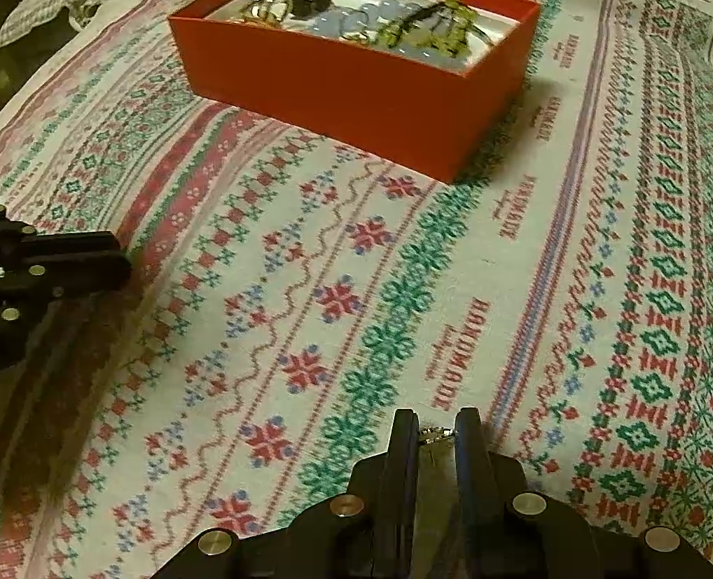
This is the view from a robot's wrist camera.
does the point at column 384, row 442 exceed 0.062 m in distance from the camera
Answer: yes
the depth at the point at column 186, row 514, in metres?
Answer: 0.124
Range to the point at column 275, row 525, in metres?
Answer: 0.122
